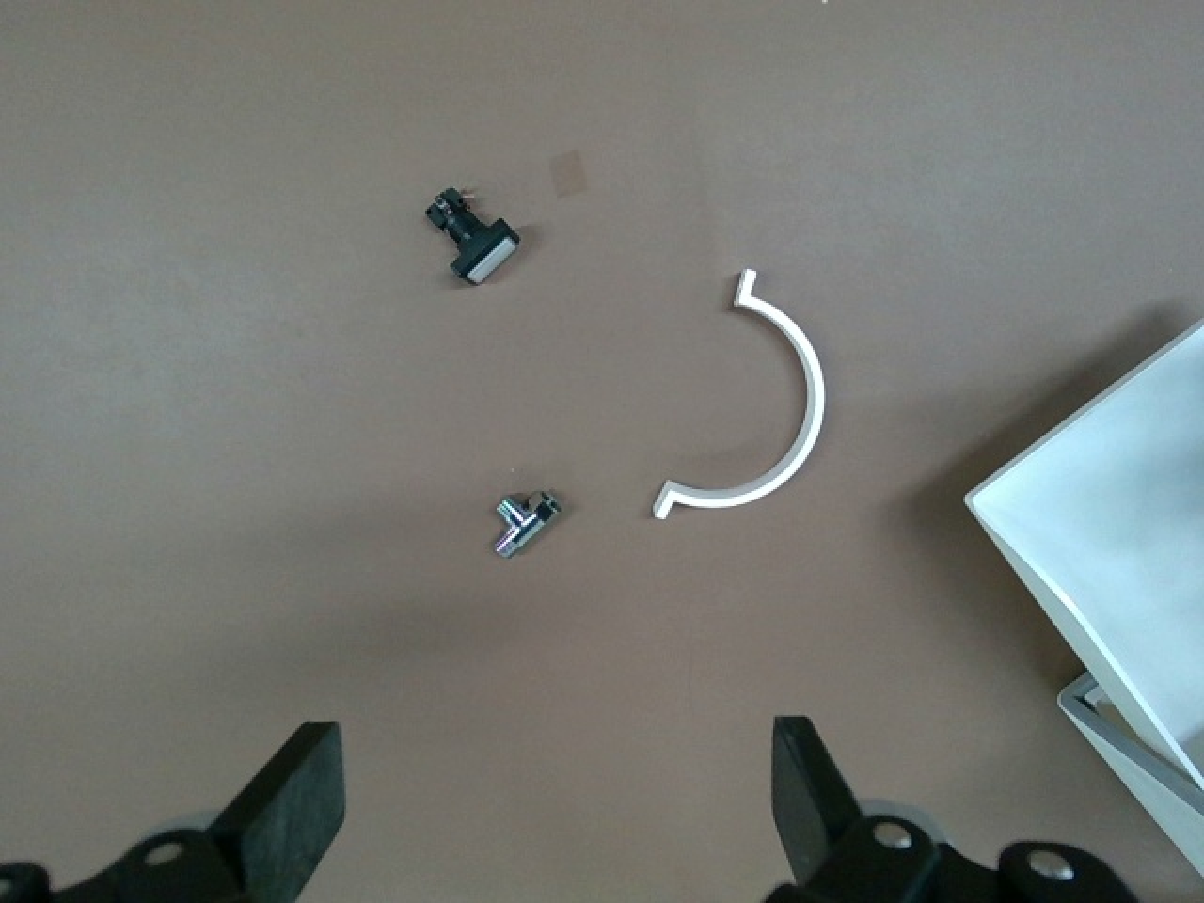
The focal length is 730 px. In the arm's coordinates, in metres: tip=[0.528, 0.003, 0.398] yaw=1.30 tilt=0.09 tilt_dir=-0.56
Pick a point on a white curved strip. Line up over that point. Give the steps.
White curved strip: at (674, 493)
Going straight down, the gripper lands at: (608, 447)
Offset right in the picture ≈ 0.050 m
Offset up in the picture ≈ -0.034 m
Picture right, in the arm's axes = (cos(yaw), sin(yaw)) = (cos(1.30), sin(1.30)) = (0.267, 0.964)
Picture up, in the arm's axes = (-sin(yaw), cos(yaw)) = (-0.964, 0.267)
Move = offset right · picture right + offset up · picture up = 0.050 · (0.267, 0.964) + (-0.034) · (-0.964, 0.267) = (0.046, 0.039) m
New position = tip + move = (0.528, 0.003) + (0.046, 0.039) = (0.574, 0.042) m
Distance to move = √(0.046² + 0.039²) = 0.060 m
Already lined up (within 0.02 m)? 0.060 ≥ 0.02, so no
